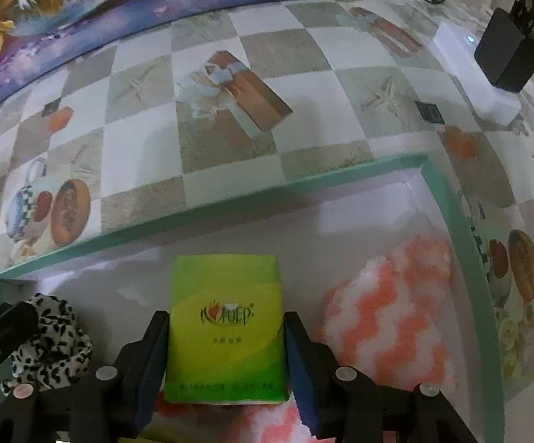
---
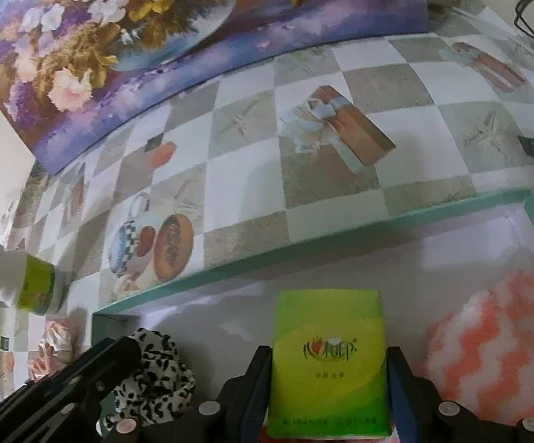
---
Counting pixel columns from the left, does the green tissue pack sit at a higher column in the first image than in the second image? no
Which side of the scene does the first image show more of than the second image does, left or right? right
